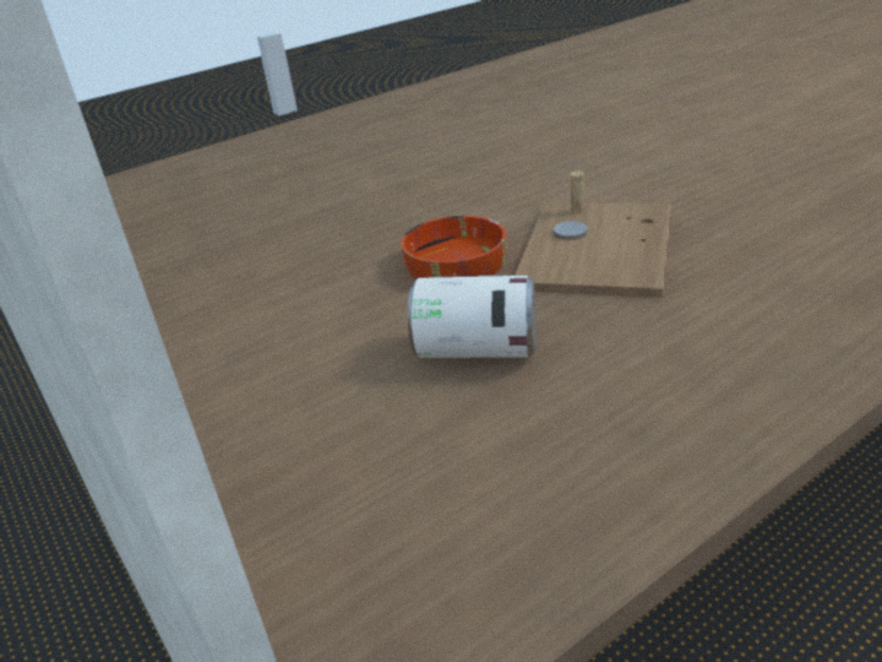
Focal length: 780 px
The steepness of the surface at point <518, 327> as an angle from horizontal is 74°.
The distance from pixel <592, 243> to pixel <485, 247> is 12.1 cm.
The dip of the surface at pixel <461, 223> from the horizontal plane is 86°.
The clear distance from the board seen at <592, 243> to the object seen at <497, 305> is 7.5 cm.
